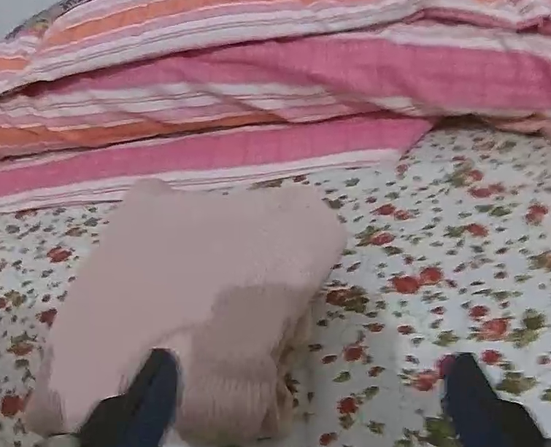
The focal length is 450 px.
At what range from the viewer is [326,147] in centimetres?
51.3

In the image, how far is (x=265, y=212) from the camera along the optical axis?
0.384 m

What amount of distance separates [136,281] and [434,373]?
0.226m

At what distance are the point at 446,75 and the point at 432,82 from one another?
1.8 cm

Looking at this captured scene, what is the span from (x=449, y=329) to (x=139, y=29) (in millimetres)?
492

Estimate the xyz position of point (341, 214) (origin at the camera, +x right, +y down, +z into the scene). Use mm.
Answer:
(63, -9, 433)

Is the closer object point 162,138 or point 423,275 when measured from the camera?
point 423,275

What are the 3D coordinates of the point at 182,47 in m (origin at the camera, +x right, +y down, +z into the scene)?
(-0.115, -0.212, 0.504)

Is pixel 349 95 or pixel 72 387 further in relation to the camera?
pixel 349 95

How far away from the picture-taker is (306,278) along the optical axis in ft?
1.027

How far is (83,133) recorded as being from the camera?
0.586 m

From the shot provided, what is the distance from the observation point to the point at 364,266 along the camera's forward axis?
36.1 cm

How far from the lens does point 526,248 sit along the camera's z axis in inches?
13.38

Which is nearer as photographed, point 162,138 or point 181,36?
point 181,36

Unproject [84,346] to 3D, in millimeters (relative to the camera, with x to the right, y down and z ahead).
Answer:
(-136, 85, 288)

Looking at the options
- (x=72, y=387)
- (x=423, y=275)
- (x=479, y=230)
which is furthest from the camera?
(x=479, y=230)

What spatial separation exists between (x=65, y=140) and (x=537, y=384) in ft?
2.074

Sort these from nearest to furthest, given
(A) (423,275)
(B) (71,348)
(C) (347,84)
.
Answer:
1. (B) (71,348)
2. (A) (423,275)
3. (C) (347,84)

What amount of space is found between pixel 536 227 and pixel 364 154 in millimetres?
210

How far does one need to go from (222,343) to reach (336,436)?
0.086 metres

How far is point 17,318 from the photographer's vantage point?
1.277 ft

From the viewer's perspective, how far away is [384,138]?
1.658 ft

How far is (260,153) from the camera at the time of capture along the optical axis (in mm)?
529
